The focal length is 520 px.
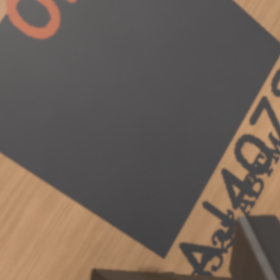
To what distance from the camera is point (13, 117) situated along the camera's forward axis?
14.6 cm

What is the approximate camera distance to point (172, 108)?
6.61 inches

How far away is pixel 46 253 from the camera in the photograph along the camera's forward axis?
0.499ft

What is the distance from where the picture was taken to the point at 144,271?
16.5cm

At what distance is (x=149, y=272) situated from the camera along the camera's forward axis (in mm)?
165

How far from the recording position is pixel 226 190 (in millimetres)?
178

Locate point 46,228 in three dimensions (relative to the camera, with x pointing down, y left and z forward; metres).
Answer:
(0.026, 0.027, 0.152)

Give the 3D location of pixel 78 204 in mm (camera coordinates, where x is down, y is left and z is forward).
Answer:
(19, 19, 155)

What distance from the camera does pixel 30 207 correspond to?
0.149 metres

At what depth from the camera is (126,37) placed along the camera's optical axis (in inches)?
6.28

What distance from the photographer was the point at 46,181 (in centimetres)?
15.1
